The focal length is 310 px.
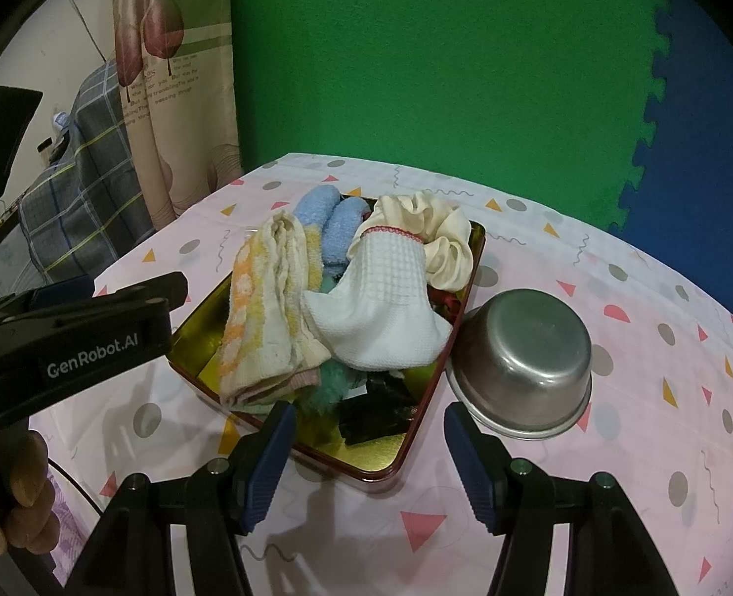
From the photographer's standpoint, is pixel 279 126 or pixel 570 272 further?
pixel 279 126

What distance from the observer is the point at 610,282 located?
0.891ft

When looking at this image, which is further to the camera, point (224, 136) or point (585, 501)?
point (224, 136)

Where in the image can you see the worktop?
[506,576]

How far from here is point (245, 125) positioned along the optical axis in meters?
0.617

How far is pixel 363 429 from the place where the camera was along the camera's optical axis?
169mm

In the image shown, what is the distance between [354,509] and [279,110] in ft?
2.258

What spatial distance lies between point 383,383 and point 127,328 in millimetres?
132

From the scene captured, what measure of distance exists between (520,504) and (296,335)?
0.125 metres

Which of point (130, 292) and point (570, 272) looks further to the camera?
point (570, 272)

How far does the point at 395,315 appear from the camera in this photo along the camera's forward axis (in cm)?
16.2

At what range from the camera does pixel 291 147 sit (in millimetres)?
592

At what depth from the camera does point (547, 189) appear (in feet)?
1.234

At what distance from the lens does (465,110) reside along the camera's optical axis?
37.5 centimetres

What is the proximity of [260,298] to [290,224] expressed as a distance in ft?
0.208

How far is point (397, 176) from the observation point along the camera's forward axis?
44.8 centimetres

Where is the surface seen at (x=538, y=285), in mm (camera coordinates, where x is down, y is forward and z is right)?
(-15, 271, 172)

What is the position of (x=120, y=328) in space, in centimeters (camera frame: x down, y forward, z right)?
(0.8, 7.7, -8.2)
